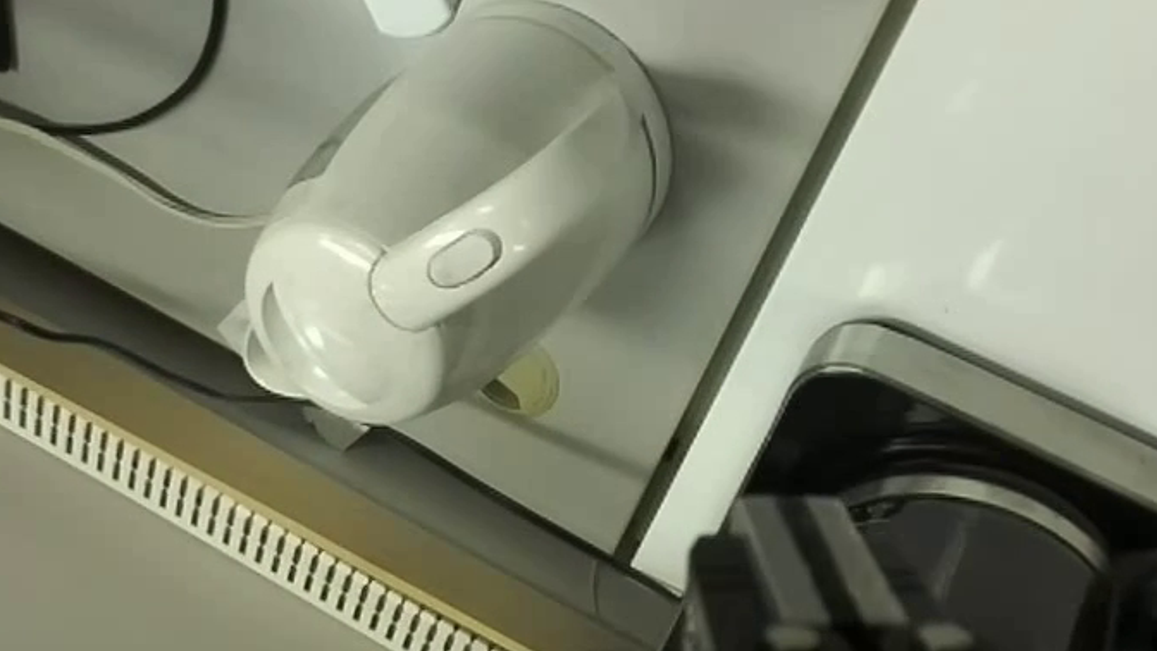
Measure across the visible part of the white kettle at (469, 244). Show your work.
True size ≈ 13.9 cm
Opposite edges: (348, 119), (550, 327)
Size in pixels = √((550 − 348)² + (327 − 119)²) = 290 px
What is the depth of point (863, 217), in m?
0.528
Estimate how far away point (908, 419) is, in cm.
52.0
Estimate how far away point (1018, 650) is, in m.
0.432
